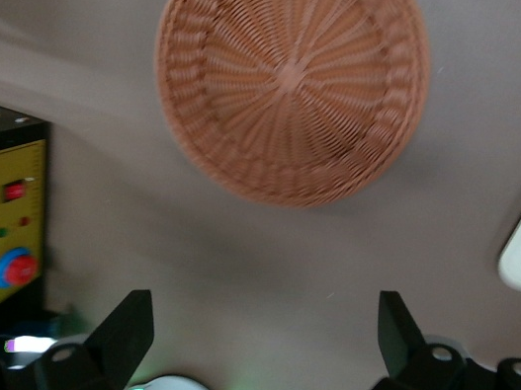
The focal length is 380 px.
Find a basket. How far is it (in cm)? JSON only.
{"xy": [293, 69], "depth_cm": 44.2}
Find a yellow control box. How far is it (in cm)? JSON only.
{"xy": [13, 227], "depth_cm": 51.2}
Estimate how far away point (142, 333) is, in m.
0.140
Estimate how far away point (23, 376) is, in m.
0.102
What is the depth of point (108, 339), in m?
0.113
